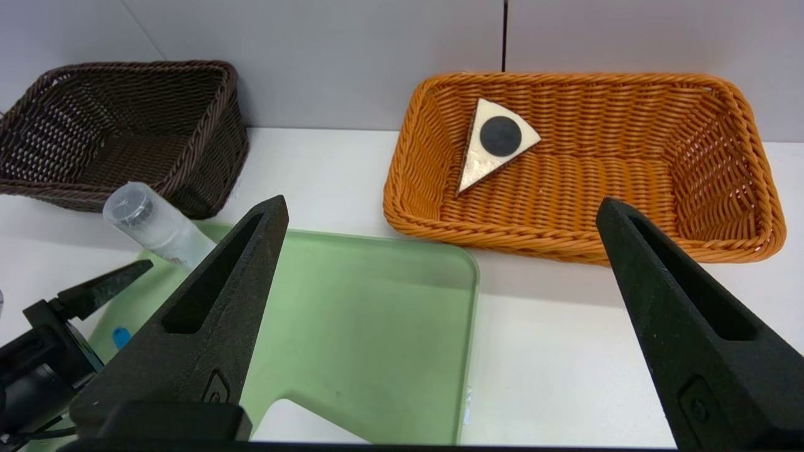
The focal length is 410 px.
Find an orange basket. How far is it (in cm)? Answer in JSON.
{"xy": [651, 143], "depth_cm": 41.2}
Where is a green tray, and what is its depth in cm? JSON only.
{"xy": [361, 350], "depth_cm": 37.2}
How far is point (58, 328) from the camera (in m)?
0.311
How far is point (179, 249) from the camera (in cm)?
34.2
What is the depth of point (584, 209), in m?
0.404
